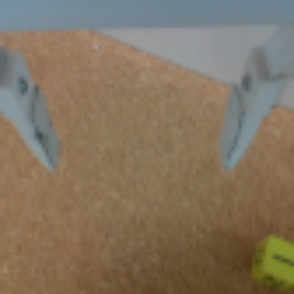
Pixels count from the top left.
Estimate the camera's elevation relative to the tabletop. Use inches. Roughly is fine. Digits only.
14
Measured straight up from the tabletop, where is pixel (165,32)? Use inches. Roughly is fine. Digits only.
1
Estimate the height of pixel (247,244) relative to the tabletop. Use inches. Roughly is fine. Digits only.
0
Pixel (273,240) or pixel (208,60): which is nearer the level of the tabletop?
pixel (208,60)
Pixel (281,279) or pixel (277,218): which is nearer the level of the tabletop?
pixel (277,218)
